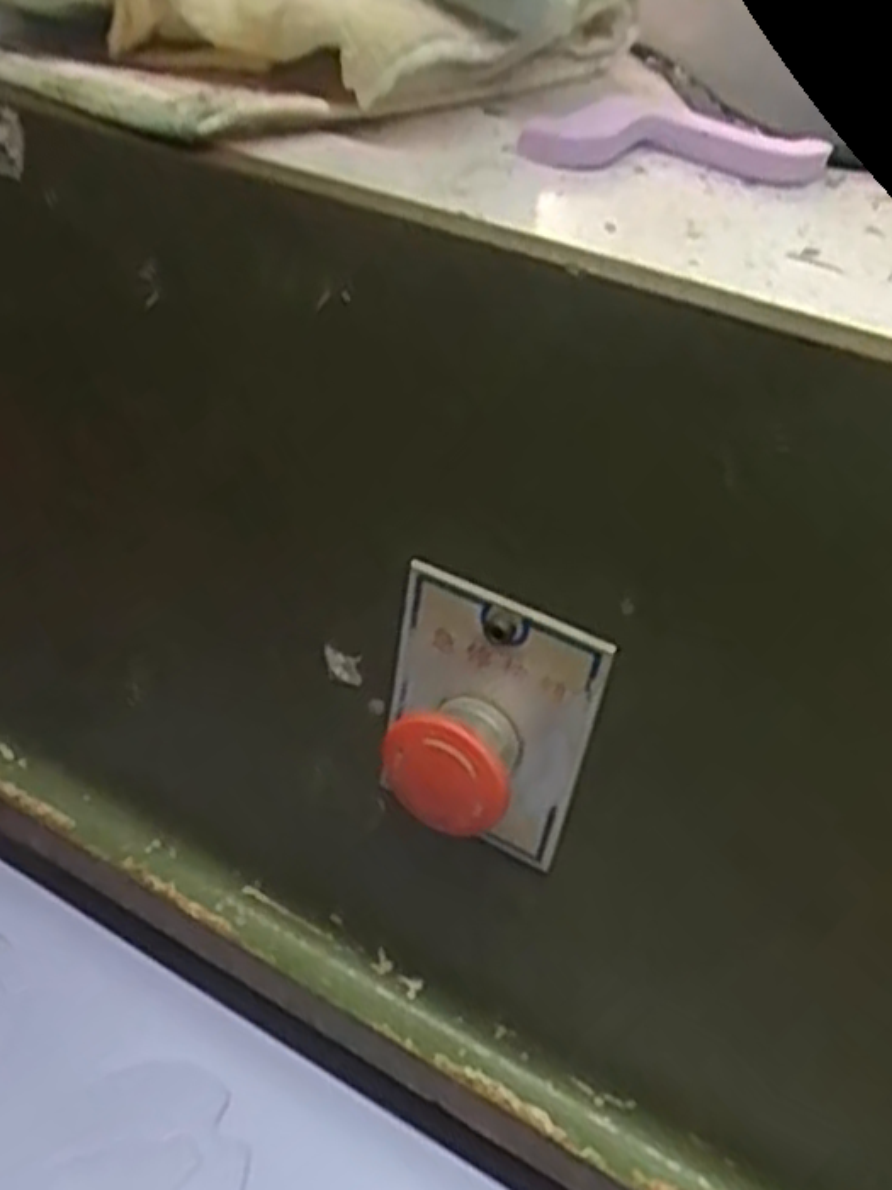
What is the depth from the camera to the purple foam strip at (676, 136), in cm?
31.4
